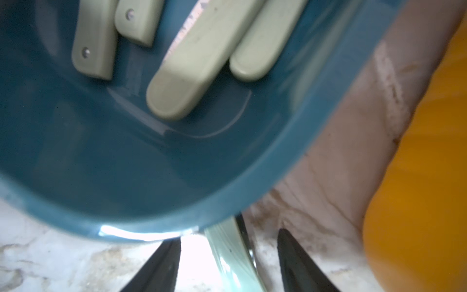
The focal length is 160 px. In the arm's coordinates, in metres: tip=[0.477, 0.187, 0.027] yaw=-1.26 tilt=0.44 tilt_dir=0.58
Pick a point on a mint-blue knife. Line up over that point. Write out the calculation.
Mint-blue knife: pixel (227, 255)
Spot straight below the gripper: (231, 237)
Error right in the image ≈ -0.002 m
Error up in the image ≈ -0.011 m
Image right, in the arm's axes = (cos(yaw), sin(yaw)) = (cos(-1.26), sin(-1.26)) = (0.306, -0.952)
Image up, in the arm's axes = (-sin(yaw), cos(yaw)) = (0.952, 0.306)
Move = error right · image right + error up · image up = -0.002 · (0.306, -0.952) + (-0.011) · (0.952, 0.306) = (-0.011, -0.001) m
Goal = tip + move = (0.477, 0.187) + (-0.011, -0.001) = (0.466, 0.186) m
Length of the move = √((-0.011)² + (-0.001)²) = 0.011 m
Lined up already (within 0.02 m)? 0.011 < 0.02, so yes
